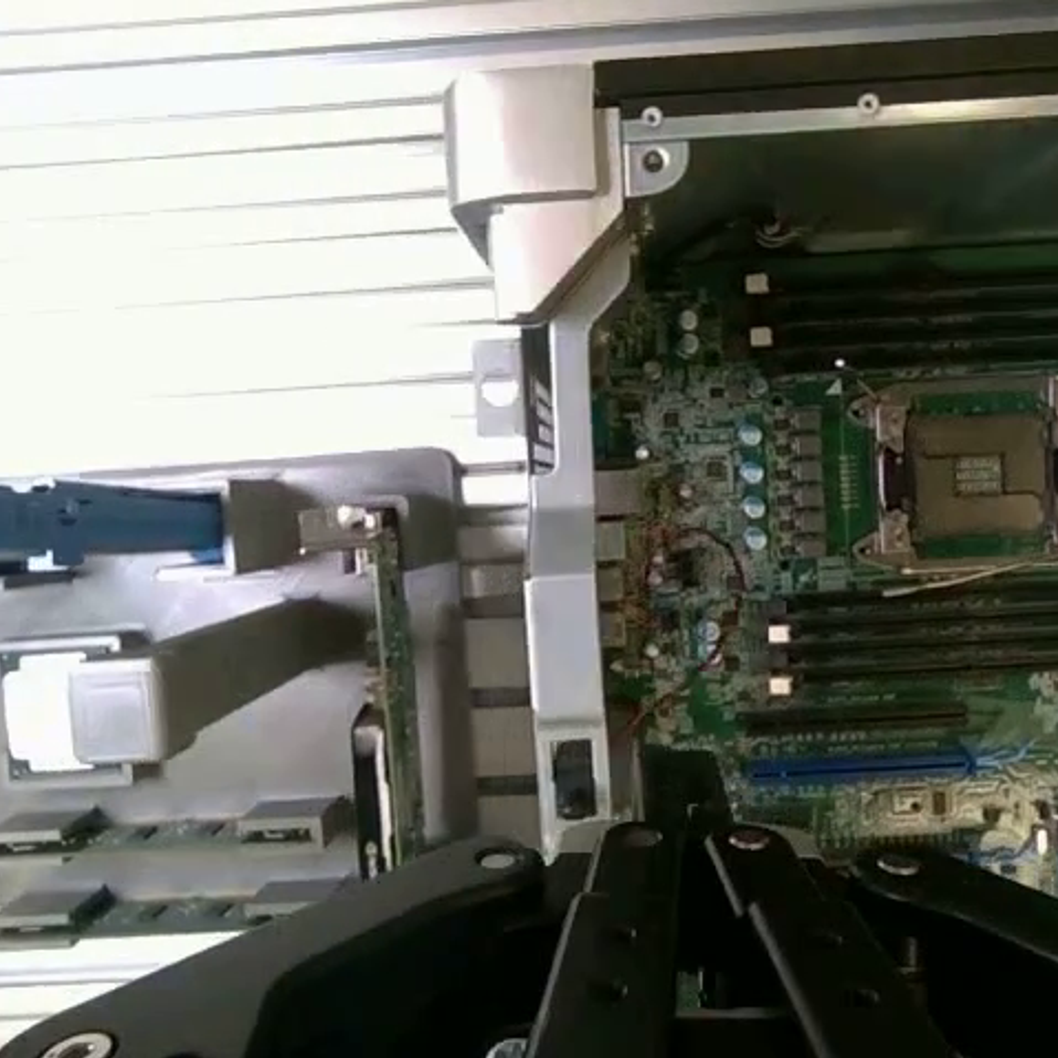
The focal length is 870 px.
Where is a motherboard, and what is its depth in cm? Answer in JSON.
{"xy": [955, 551], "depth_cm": 34.8}
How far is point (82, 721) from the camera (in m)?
0.235
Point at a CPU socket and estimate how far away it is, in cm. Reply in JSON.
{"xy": [979, 462], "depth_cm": 34.6}
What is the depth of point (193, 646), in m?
0.264
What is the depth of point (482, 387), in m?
0.218
